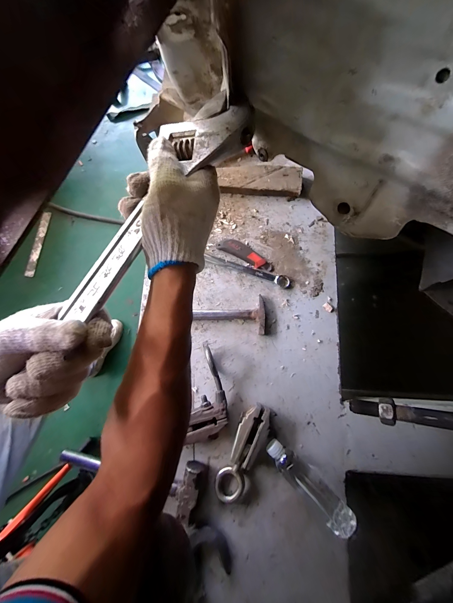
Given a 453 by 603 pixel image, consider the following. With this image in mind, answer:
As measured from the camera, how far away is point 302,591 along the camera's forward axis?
0.447 m

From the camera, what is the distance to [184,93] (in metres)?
0.314

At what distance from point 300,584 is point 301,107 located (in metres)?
0.745

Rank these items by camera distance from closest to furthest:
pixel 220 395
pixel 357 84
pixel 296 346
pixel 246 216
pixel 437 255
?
pixel 357 84 < pixel 437 255 < pixel 220 395 < pixel 296 346 < pixel 246 216

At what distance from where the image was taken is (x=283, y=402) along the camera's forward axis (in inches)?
22.06

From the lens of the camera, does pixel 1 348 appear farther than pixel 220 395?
No

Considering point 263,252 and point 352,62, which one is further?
point 263,252

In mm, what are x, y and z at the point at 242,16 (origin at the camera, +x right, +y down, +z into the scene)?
(12, -228, 195)

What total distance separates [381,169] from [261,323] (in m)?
0.403

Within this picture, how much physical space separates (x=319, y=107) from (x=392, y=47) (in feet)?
0.208

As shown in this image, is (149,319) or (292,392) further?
(292,392)

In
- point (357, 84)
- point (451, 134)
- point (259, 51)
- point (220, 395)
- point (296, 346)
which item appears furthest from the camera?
point (296, 346)

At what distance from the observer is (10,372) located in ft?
0.683

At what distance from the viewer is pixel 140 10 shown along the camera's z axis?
18.6cm

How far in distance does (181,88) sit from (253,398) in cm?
56.3

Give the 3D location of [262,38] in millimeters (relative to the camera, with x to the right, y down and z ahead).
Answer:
(30, -223, 206)

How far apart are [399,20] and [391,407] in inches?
11.92

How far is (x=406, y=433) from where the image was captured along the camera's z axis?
1.870ft

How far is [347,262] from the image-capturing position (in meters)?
1.204

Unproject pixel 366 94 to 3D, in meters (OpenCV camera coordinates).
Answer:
(0.114, -0.168, 0.198)

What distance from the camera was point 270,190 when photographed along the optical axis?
650 mm

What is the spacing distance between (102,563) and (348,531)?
0.496m

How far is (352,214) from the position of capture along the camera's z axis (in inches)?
10.52
